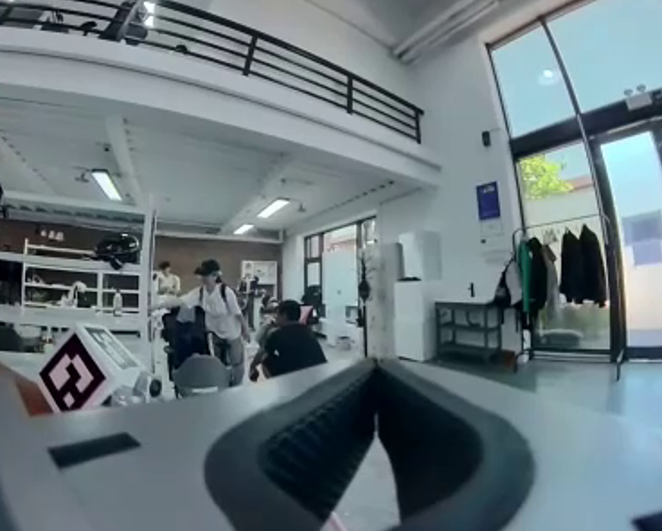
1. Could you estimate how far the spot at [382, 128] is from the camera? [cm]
About 287.2 cm.
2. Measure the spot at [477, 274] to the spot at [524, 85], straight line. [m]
About 2.546 m.
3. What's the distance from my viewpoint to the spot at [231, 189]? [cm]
About 427.6 cm.
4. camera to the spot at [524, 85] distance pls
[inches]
About 95.2 in.
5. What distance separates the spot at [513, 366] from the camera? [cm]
About 245.4 cm.
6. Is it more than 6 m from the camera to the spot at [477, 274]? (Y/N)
N.
